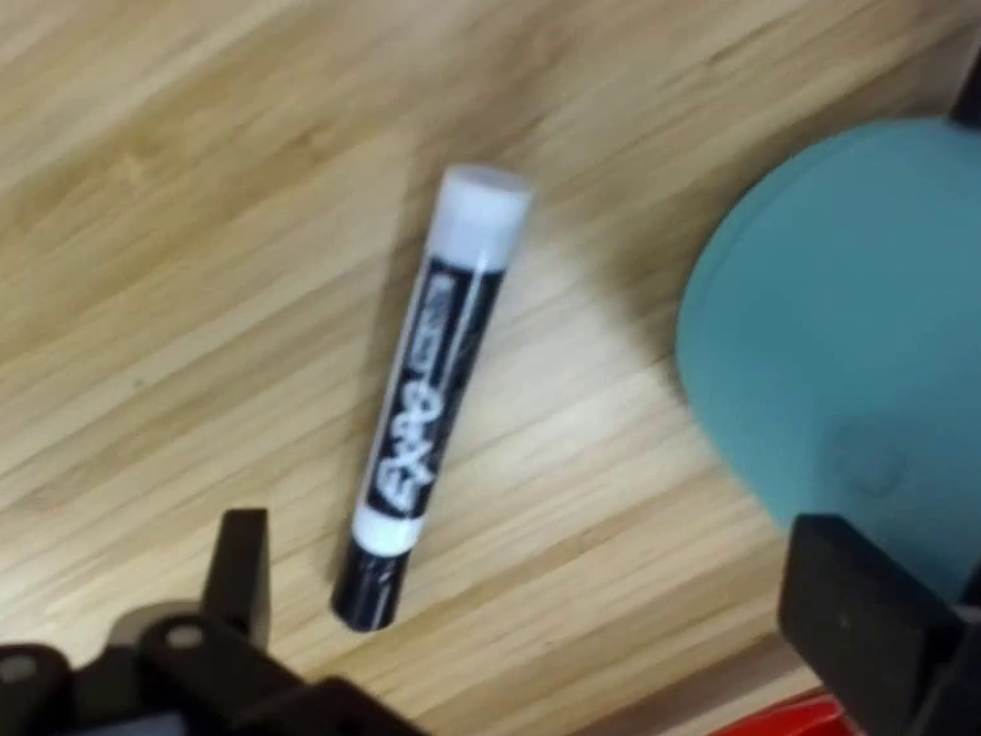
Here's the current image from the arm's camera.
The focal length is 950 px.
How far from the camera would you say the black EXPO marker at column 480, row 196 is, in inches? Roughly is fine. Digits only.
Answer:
8
